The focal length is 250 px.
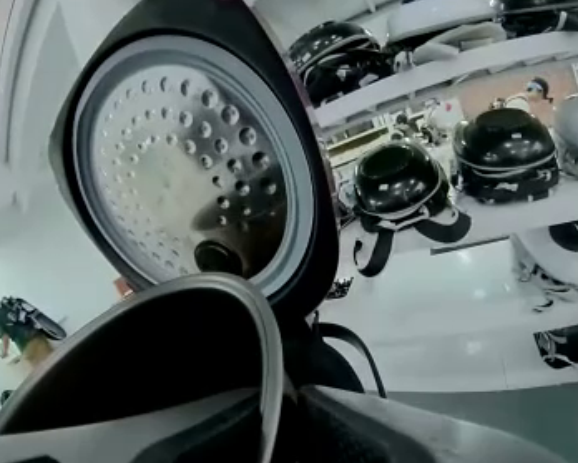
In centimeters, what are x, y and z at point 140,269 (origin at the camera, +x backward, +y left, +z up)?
(-24.0, 15.7, -3.7)

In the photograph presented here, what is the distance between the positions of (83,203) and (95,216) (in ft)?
0.065

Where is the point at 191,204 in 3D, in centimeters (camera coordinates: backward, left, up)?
(-19.3, 7.7, 2.2)

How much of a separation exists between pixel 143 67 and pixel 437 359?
3.882 feet

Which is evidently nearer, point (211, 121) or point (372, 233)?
point (211, 121)

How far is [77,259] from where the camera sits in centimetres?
339.5

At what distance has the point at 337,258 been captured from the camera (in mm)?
173

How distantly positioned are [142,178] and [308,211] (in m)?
0.140

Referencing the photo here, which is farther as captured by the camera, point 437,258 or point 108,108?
point 437,258

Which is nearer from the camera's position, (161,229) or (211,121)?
(211,121)

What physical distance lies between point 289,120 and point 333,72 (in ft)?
1.998

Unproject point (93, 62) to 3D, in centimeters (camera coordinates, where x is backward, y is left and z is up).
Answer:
(-14.8, 14.6, 13.4)

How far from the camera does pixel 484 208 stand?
668mm

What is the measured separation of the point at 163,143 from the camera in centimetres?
17.1

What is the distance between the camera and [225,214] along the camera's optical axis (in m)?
0.196

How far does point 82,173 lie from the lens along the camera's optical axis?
0.695 ft

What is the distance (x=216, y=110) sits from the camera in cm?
15.5

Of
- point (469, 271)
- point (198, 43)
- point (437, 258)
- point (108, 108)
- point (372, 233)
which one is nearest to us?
point (198, 43)

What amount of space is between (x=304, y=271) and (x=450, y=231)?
58.2 cm

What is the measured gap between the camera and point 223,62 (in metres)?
0.141

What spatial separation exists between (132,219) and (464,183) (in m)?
0.962

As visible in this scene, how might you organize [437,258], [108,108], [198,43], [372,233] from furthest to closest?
[437,258] > [372,233] > [108,108] > [198,43]

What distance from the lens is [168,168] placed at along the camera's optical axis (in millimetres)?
180
